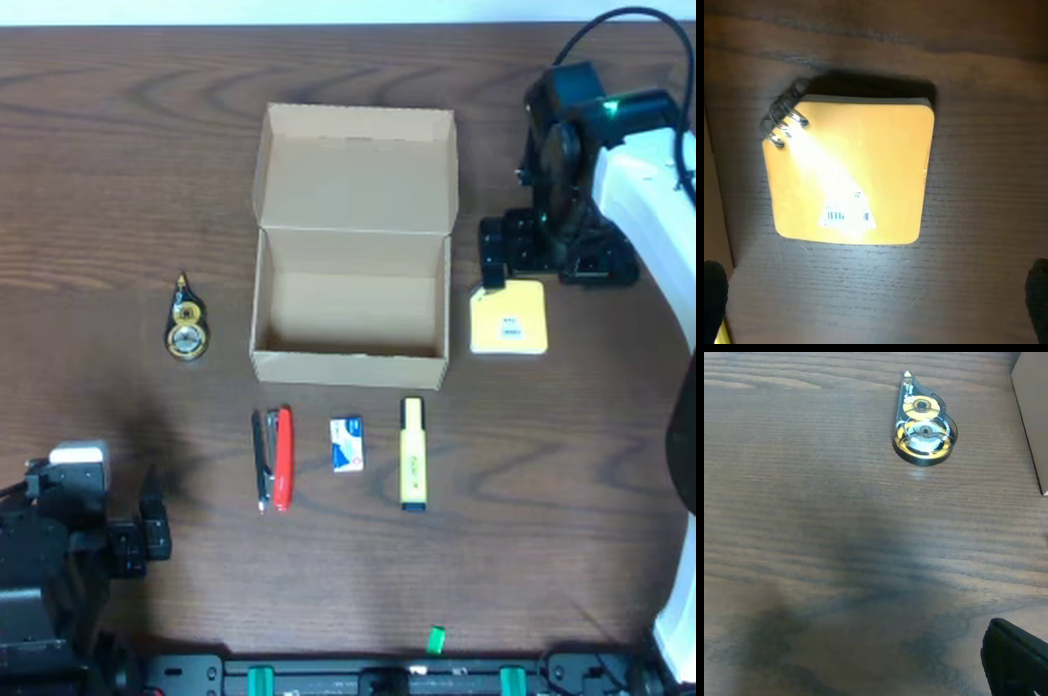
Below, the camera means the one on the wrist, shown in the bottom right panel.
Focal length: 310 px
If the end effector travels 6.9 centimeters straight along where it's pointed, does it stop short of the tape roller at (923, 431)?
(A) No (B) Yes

B

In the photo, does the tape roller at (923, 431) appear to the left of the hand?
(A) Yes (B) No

B

